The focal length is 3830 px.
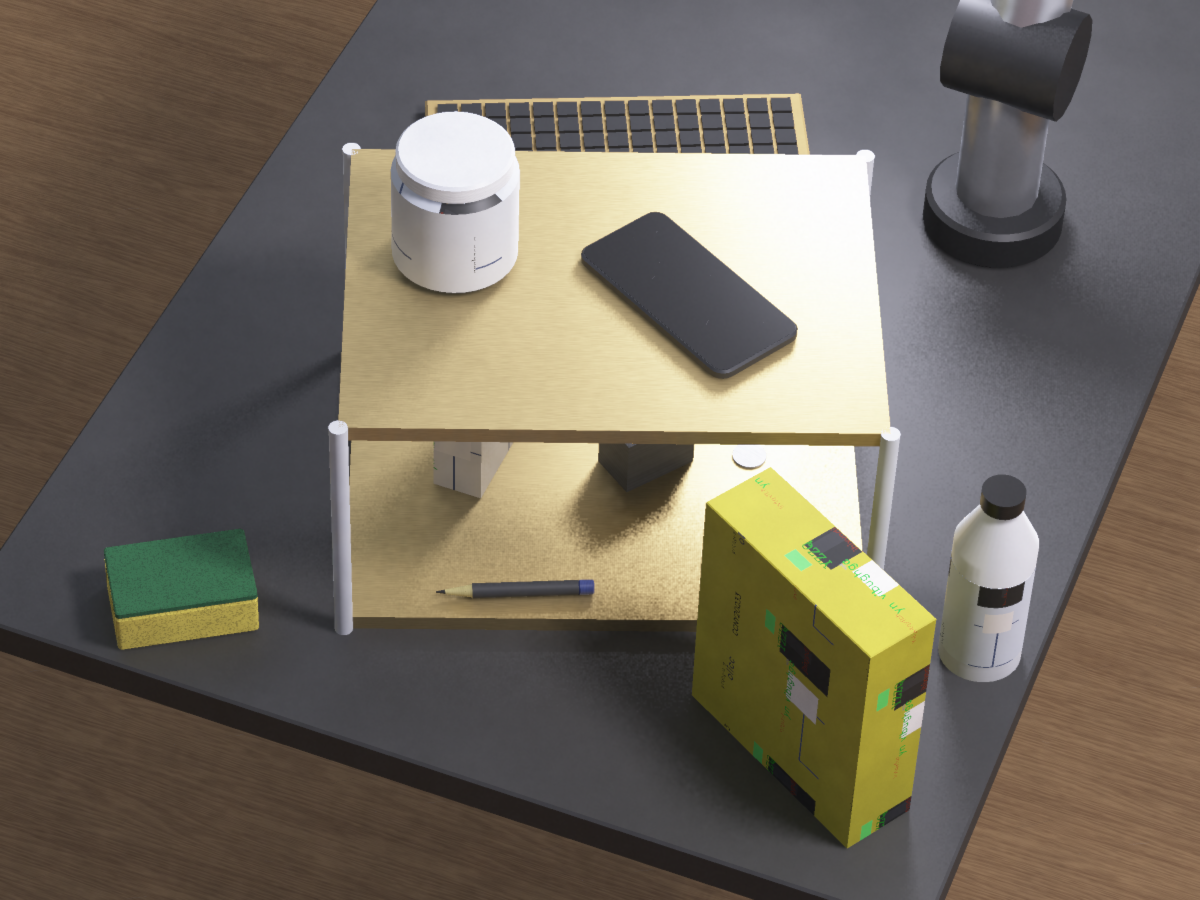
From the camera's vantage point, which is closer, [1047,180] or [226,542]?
[226,542]

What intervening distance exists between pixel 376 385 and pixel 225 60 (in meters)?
1.763

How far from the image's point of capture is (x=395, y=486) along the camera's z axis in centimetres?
276.0

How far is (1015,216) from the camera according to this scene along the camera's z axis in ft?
9.662

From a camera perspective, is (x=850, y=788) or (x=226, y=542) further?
(x=226, y=542)

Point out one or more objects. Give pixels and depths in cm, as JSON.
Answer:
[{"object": "sponge", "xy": [181, 588], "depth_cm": 265.0}, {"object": "jar", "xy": [454, 202], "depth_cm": 256.4}]

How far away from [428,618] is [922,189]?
0.600 metres

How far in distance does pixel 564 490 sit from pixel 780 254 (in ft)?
0.802

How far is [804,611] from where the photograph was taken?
2462mm

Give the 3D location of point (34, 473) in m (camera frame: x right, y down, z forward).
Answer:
(-0.563, 0.023, 3.818)

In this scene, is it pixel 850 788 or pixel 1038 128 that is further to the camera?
pixel 1038 128

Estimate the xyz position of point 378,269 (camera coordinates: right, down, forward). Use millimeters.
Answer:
(-153, -124, 2642)

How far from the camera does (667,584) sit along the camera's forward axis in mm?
2702

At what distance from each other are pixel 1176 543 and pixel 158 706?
1016mm

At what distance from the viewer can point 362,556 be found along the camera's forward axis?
106.77 inches

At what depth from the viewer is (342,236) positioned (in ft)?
9.706

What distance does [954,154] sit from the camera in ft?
9.818

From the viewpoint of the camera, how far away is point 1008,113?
9.409 ft
